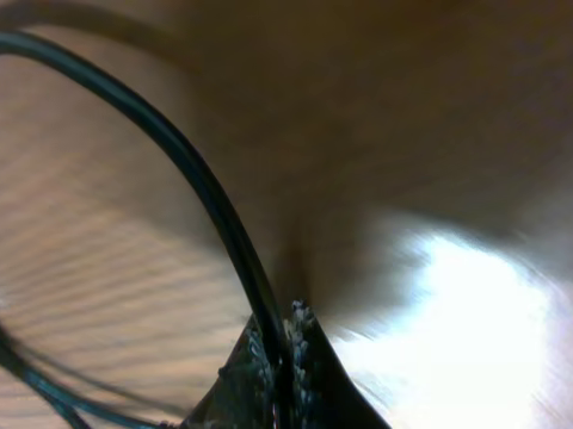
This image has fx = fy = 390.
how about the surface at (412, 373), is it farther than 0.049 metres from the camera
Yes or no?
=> Yes
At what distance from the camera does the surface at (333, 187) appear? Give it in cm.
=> ~7.8 centimetres
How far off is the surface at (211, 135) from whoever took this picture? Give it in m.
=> ~0.078 metres
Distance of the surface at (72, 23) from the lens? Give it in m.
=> ~0.074 metres
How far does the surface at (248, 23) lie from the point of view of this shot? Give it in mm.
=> ~67 millimetres
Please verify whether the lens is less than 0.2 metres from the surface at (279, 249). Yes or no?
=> Yes
